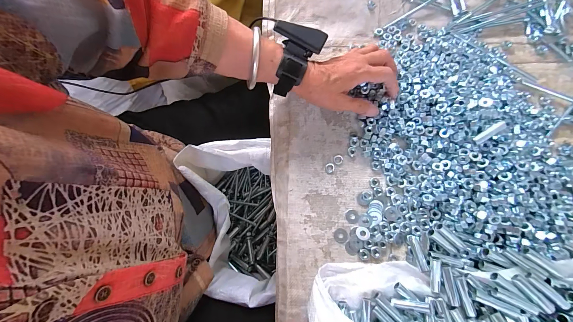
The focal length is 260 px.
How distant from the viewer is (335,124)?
400 mm

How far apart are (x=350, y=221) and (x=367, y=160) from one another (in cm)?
9.2

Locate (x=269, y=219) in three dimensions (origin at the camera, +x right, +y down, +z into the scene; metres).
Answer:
(-0.034, 0.120, 0.531)

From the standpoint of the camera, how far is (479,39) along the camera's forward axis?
1.388ft

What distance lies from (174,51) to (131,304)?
0.878ft

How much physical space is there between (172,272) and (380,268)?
0.252m

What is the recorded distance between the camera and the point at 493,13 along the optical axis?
429 mm

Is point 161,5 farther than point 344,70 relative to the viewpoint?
No

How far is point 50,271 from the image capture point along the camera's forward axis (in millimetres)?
186

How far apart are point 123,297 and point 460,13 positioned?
23.52 inches

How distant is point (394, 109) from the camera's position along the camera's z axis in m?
0.380

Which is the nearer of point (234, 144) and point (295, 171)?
point (295, 171)

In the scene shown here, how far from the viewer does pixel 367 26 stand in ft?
1.425

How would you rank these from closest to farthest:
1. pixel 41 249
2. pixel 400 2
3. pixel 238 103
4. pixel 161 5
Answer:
pixel 41 249, pixel 161 5, pixel 400 2, pixel 238 103

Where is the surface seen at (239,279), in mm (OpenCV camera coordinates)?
(-77, 193, 421)

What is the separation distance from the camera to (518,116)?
37.0cm

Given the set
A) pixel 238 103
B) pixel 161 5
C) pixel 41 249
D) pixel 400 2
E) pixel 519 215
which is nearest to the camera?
pixel 41 249

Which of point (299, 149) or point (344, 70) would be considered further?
point (299, 149)

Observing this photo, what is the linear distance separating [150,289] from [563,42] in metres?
0.676

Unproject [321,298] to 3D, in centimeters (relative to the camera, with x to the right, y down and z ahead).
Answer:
(4.2, 16.4, 30.8)

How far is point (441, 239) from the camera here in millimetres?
329

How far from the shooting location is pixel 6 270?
0.165 m

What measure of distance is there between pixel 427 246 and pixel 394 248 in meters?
0.040
